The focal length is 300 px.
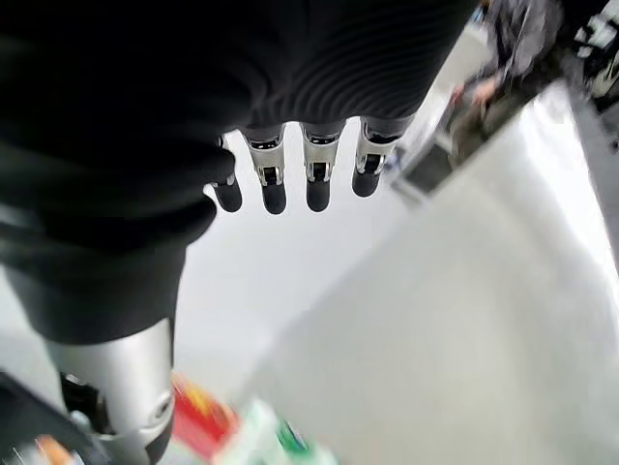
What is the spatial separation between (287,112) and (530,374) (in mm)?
249

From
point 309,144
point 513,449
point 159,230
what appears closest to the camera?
point 159,230

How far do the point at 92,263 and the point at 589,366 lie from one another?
26.6 centimetres

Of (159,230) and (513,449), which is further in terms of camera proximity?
(513,449)

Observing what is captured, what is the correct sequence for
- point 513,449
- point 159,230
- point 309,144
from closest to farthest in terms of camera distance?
point 159,230
point 309,144
point 513,449

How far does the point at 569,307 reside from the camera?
21.2 centimetres

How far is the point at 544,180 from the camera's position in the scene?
1.062 ft

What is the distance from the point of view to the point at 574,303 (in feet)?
0.691

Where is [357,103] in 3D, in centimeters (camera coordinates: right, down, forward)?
(1.5, -3.4, 7.2)

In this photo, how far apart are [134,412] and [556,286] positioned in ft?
0.937

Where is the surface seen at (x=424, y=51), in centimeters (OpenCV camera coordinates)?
(2.5, -3.7, 5.7)

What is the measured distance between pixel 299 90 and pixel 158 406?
73mm

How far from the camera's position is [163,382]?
66 mm

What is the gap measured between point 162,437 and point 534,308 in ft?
0.884

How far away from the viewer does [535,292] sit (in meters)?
0.242

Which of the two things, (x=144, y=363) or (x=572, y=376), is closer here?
(x=144, y=363)

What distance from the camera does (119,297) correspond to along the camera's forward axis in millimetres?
52

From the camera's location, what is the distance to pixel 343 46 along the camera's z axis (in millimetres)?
55

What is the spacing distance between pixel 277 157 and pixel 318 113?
8.4cm

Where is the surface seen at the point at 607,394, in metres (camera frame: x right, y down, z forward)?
(0.184, 0.086, 0.174)

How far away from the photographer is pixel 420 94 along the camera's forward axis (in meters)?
0.071

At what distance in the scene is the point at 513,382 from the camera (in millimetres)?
218

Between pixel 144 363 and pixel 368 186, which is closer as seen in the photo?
pixel 144 363
